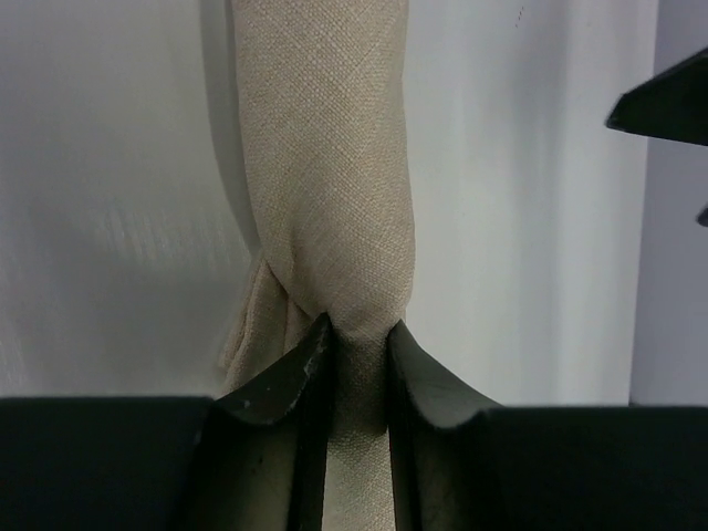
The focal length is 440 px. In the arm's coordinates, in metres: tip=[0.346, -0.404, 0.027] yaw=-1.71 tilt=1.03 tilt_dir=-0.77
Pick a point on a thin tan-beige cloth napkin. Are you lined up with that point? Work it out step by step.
Thin tan-beige cloth napkin: pixel (318, 61)
Spot straight below the gripper: (323, 314)
Error right in the picture ~ -0.025 m
Error up in the picture ~ 0.077 m
Picture right, in the arm's axes = (cos(yaw), sin(yaw)) = (cos(-1.71), sin(-1.71)) = (-0.139, -0.990)
Picture up, in the arm's axes = (-sin(yaw), cos(yaw)) = (0.990, -0.139)
Move = error right * picture right + error up * picture up = -0.025 * (-0.139, -0.990) + 0.077 * (0.990, -0.139) = (0.080, 0.014) m
Target = tip + move = (0.346, -0.404) + (0.080, 0.014) = (0.426, -0.390) m
Length of the move = sqrt(0.080**2 + 0.014**2) = 0.081 m
Lined up (within 0.02 m)? 0.081 >= 0.02, so no
